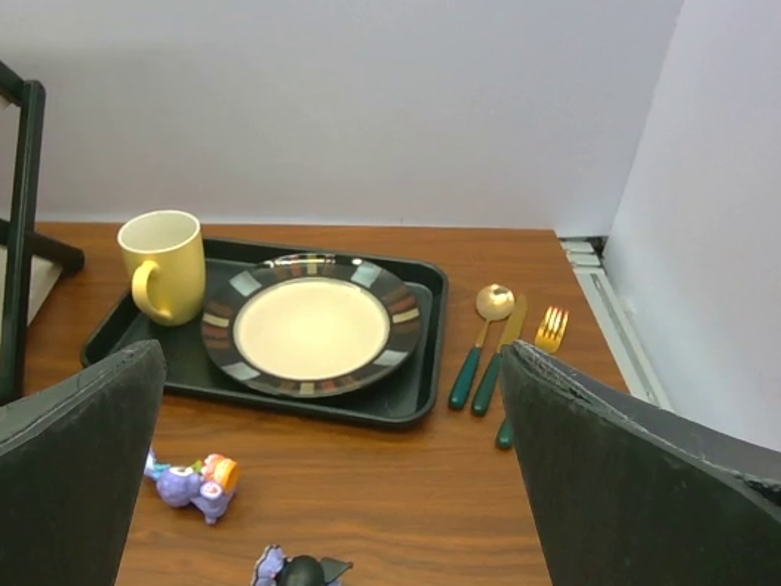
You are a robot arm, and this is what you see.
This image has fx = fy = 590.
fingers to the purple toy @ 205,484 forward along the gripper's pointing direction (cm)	7.7
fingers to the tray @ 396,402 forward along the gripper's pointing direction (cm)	17.3
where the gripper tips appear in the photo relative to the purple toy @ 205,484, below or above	above
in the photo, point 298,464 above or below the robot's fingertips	below
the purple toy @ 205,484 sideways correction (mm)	92 to the left
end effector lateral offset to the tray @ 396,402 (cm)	5.8 to the right
